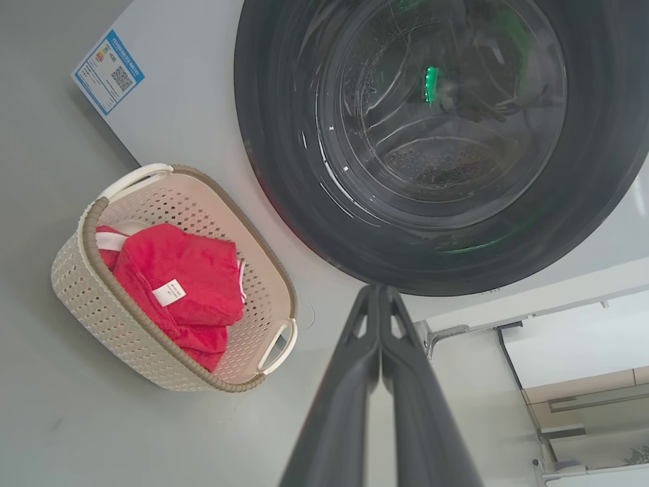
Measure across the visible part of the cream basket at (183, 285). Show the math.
Physical size ≈ 25.2 cm
Edge pixels: (115, 354), (248, 221)
Size in the image = √((248 − 115)² + (354 − 221)²) = 188 px
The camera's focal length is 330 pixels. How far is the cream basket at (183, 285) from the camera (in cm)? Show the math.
Depth = focal length × physical size / size in the image = 330 × 25.2 / 188 = 44.2 cm
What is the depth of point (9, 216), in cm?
34.6
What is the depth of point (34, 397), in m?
0.336
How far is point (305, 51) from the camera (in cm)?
39.9
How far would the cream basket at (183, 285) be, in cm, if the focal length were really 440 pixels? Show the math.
Depth = focal length × physical size / size in the image = 440 × 25.2 / 188 = 59.0 cm
